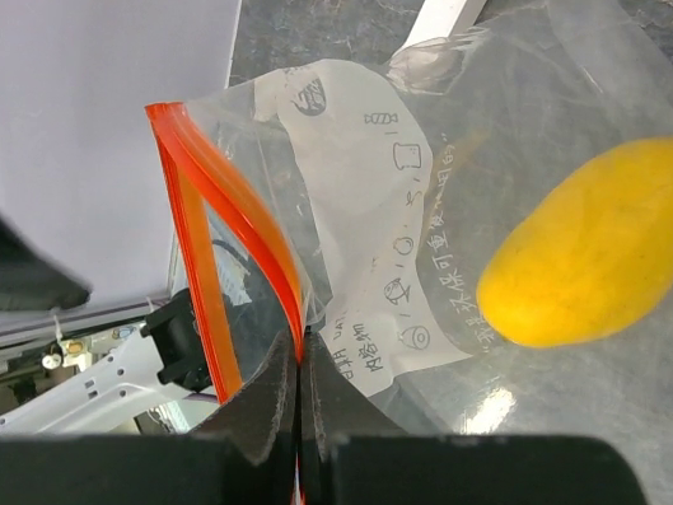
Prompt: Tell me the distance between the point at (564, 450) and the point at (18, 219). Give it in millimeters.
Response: 712 mm

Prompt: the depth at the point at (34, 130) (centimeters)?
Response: 55.5 cm

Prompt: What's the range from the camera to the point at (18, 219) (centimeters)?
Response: 60.6 cm

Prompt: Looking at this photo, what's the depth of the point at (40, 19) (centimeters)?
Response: 49.5 cm

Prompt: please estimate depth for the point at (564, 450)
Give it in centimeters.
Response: 3.4 cm

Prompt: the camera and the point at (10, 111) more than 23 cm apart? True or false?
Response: true

